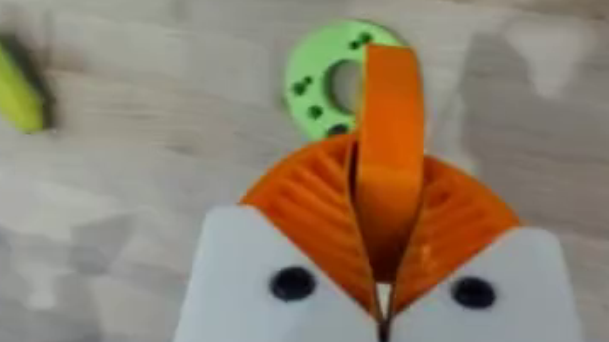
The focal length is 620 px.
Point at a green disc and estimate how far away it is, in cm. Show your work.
Pixel: (334, 45)
Endpoints: (300, 127), (364, 23)
Apparent size = sqrt((364 - 300)**2 + (127 - 23)**2) = 122 px
Physical size ~ 8.3 cm
Distance from the camera = focal length * physical size / apparent size = 620 * 8.3 / 122 = 42.2 cm
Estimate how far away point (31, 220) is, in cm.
50.7
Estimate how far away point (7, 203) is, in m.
0.51
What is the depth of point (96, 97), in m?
0.48
